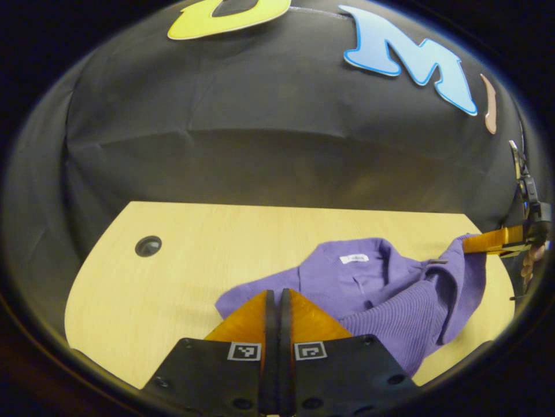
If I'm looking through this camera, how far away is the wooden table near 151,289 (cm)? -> 20.6 cm
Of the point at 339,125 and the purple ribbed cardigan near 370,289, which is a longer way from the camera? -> the point at 339,125
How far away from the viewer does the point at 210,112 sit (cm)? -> 28.7 cm
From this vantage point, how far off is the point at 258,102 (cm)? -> 27.6 cm
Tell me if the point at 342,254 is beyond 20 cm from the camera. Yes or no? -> yes
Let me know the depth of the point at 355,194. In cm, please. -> 38.9 cm
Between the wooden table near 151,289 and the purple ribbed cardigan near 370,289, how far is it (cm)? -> 33.0 cm
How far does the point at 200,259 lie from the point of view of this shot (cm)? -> 27.3 cm
